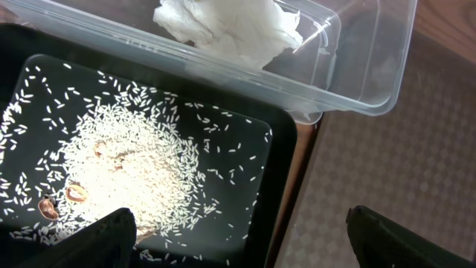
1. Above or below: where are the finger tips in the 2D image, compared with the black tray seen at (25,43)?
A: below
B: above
A
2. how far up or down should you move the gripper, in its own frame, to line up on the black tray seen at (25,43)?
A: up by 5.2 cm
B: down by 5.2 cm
A
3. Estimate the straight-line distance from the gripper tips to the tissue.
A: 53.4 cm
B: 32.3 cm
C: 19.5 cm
C
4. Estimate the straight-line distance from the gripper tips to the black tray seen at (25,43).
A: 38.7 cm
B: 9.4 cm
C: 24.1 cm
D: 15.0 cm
C
